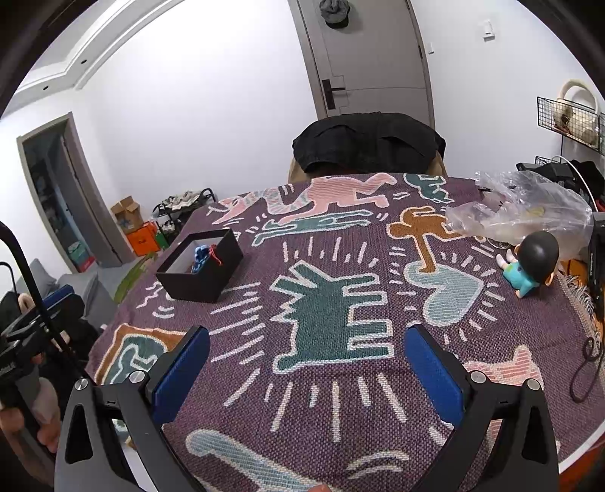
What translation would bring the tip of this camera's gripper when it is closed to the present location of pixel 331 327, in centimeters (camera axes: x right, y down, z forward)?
(2.8, 3.9, 12.5)

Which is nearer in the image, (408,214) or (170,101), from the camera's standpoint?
(408,214)

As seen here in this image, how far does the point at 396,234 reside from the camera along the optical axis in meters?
0.363

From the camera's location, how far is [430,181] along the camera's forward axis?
46.5 cm

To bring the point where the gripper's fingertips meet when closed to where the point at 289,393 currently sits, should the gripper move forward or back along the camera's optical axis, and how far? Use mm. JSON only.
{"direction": "forward", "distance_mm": 71}

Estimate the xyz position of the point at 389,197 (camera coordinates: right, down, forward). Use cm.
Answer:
(18.1, -13.6, 47.0)

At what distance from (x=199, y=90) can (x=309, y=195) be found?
1670mm

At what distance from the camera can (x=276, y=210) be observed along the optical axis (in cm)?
52.9

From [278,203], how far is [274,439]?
49.4cm

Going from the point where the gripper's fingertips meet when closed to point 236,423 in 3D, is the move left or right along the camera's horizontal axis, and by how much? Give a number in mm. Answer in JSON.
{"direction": "left", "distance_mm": 69}

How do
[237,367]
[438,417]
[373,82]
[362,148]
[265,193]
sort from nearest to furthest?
[438,417]
[237,367]
[265,193]
[362,148]
[373,82]

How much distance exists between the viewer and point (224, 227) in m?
0.527

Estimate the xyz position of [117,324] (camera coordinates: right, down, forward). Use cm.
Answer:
(-34.3, 11.6, 31.0)

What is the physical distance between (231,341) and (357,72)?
1751 millimetres

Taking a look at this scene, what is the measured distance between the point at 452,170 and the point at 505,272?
4.699ft

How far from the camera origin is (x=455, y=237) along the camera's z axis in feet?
1.065

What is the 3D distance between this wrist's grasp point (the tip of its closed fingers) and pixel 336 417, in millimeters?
115

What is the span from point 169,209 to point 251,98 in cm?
115.6

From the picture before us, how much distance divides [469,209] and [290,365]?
373mm

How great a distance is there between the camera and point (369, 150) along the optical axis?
0.649 metres

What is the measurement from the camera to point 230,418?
7.28 inches

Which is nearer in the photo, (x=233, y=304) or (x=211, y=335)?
(x=211, y=335)

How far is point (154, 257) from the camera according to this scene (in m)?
2.156

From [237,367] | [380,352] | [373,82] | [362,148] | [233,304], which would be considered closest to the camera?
[380,352]

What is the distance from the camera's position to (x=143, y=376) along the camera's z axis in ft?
0.197

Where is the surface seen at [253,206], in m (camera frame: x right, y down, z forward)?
(-0.133, -0.136, 0.571)

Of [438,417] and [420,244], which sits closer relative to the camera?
[438,417]
